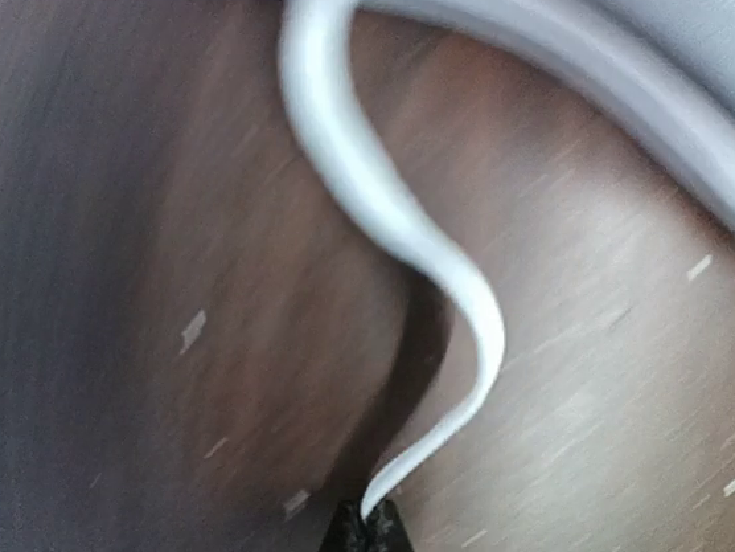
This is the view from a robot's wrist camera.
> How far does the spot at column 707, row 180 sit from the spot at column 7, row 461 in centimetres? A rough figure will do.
It's about 22 centimetres.
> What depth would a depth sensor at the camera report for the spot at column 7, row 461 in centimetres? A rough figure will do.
Roughly 10 centimetres.
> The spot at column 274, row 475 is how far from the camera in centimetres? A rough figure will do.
About 10 centimetres from the camera.
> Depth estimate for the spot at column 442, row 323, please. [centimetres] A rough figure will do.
That's 9 centimetres.
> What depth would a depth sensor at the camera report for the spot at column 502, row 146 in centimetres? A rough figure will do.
Estimated at 9 centimetres.
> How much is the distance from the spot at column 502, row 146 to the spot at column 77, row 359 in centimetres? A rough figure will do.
Straight line: 12 centimetres.
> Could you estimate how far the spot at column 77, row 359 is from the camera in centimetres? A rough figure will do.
Somewhere near 10 centimetres.
